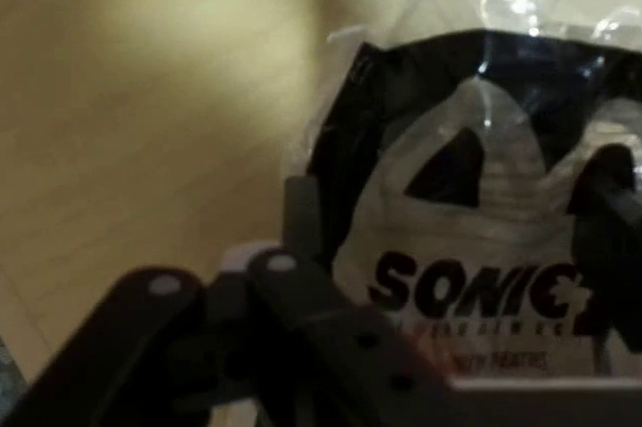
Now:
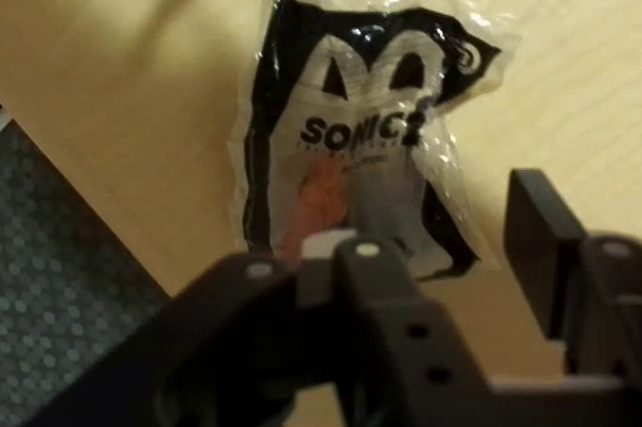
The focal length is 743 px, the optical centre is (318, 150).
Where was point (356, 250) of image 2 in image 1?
on the gripper
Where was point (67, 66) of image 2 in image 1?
out of view
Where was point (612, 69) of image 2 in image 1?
out of view
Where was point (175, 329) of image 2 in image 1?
on the gripper
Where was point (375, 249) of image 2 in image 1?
on the gripper
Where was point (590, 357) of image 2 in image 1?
on the gripper
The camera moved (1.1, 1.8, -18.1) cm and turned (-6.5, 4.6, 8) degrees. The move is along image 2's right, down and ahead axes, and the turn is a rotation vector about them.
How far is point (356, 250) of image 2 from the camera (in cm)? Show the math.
Match in image 1: it moves with the camera, so can't triangulate
Depth ≈ 12.8 cm
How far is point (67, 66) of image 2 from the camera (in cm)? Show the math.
Match in image 1: out of view, so can't triangulate
Depth ≈ 40.1 cm
